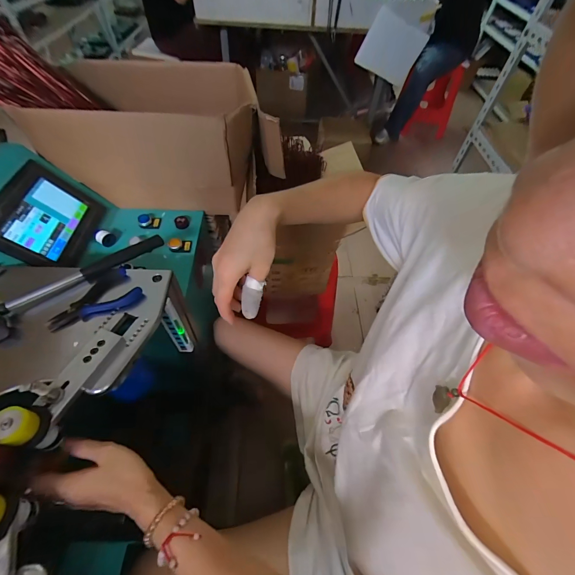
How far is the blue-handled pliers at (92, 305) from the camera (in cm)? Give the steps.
Opposite edges: (51, 331), (140, 287)
Real size across the line of sight ~ 14.6 cm
Size in the image = sqrt((140 - 51)**2 + (331 - 287)**2) = 99 px
Focal length ~ 300 px
Distance = focal length * real size / size in the image = 300 * 14.6 / 99 = 44.2 cm
